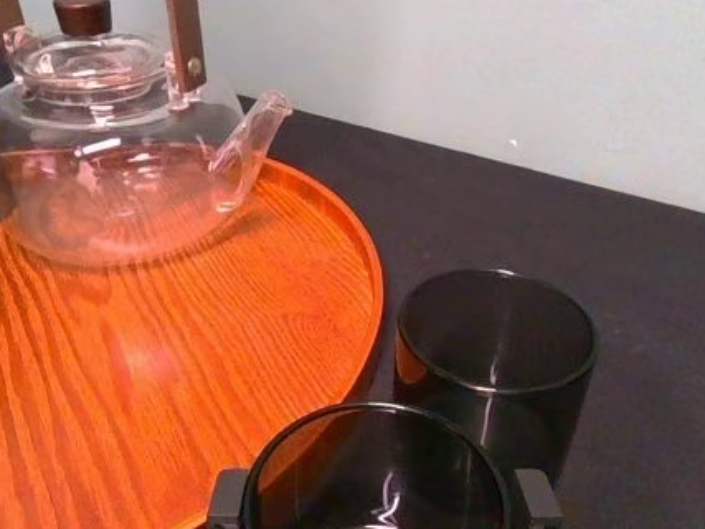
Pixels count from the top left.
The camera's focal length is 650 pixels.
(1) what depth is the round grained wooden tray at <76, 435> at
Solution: About 25.1 centimetres
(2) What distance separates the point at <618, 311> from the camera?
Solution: About 31.9 centimetres
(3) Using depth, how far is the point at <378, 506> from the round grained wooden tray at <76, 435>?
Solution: About 13.0 centimetres
